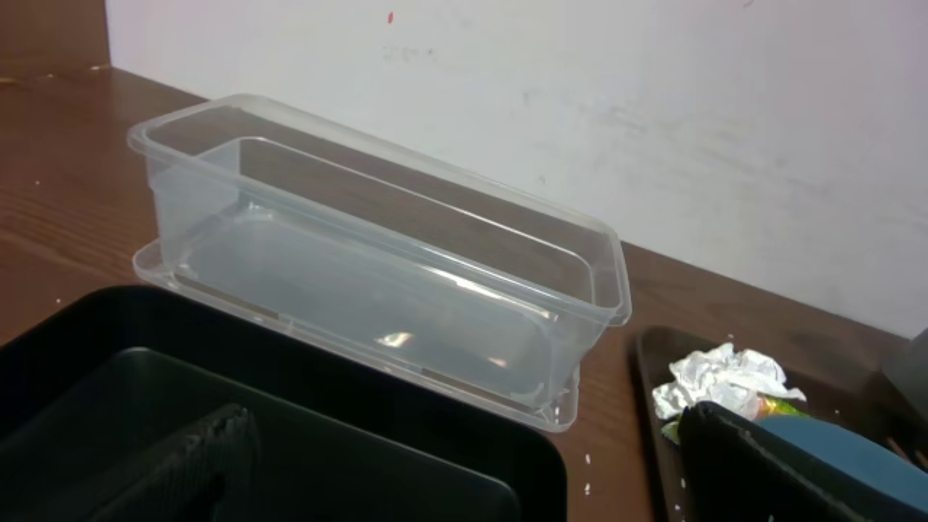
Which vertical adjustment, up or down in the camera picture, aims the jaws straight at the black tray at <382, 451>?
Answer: down
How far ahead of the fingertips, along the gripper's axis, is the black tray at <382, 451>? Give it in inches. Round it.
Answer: 5
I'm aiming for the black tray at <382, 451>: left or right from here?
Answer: left
